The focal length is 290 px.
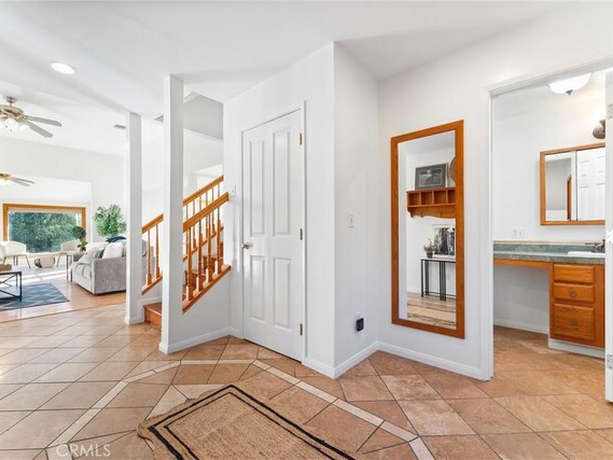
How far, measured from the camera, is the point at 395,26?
203 cm

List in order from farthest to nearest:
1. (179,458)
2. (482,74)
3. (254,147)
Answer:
(254,147)
(482,74)
(179,458)

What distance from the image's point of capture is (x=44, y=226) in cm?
818

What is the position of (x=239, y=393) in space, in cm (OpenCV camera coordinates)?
(-45, 110, 190)

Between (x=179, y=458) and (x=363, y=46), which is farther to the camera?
(x=363, y=46)

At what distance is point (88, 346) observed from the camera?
8.64ft

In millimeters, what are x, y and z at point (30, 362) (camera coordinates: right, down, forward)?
(-2305, 1104, 2293)

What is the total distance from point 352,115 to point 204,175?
4548mm

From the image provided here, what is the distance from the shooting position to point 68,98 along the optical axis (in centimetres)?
313

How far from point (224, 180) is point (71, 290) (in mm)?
4274

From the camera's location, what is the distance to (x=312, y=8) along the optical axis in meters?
1.83

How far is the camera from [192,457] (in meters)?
1.36

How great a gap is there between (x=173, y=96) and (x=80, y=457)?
2.71m

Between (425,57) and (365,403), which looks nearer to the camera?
(365,403)

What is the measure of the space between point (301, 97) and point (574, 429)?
2790 mm

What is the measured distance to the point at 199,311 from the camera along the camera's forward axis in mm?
2782

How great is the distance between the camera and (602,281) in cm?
247

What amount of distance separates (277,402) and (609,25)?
3.05 meters

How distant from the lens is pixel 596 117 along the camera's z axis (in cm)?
288

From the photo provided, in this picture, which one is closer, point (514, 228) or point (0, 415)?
point (0, 415)

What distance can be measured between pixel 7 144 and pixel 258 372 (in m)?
7.09

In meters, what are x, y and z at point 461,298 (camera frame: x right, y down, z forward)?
(1.20, 0.53, 2.26)

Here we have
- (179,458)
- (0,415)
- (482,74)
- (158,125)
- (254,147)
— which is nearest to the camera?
(179,458)
